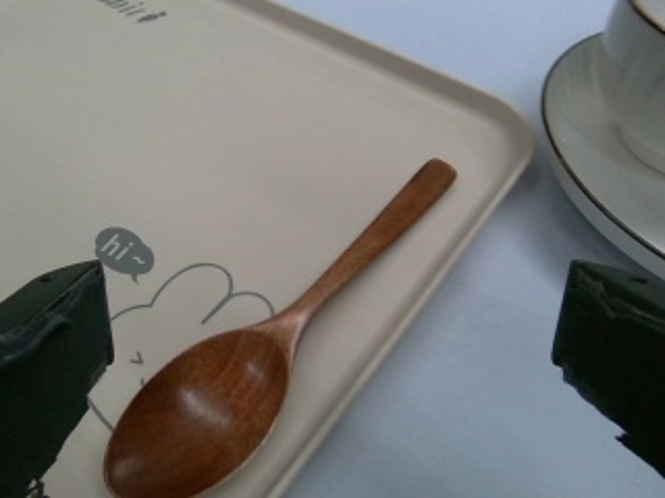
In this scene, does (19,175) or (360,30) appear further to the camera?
(360,30)

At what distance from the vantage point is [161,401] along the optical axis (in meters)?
0.141

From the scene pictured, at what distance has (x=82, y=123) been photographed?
0.234 meters

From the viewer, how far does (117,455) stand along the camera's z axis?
13.3cm

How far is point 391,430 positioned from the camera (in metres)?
0.156

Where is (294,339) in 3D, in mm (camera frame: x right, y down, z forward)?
(-14, 33, 163)

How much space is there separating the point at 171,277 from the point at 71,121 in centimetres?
12.2

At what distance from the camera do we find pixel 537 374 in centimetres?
17.2

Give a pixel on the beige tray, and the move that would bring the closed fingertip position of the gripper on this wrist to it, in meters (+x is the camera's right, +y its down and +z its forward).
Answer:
(9, 133), offset (-0.173, -0.069, 0.115)

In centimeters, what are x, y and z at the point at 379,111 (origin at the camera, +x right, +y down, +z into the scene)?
(2.5, -7.5, 24.8)

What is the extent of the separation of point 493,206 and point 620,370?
0.128 m

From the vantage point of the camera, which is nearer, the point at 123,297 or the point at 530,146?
the point at 123,297

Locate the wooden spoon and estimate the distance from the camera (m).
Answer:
(269, 343), 0.158 m

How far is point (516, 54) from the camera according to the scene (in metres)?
0.289

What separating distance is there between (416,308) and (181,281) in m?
0.094

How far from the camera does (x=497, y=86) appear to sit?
0.888ft

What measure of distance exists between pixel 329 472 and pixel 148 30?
28.4 centimetres

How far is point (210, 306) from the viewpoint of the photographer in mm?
176
